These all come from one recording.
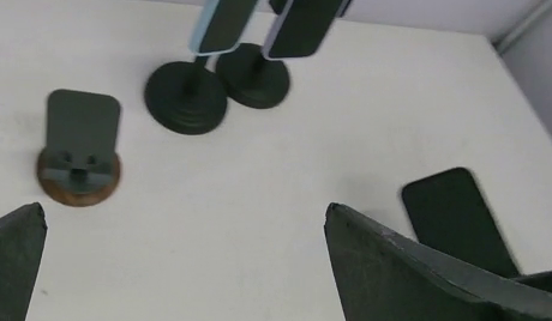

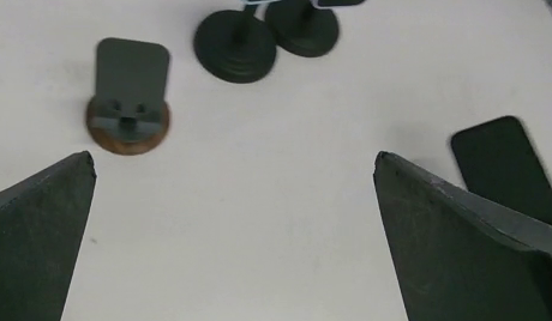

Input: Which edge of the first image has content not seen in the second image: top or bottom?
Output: Top
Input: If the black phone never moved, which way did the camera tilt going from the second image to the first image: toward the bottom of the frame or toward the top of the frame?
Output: Toward the top of the frame
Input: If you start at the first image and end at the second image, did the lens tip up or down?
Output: Down
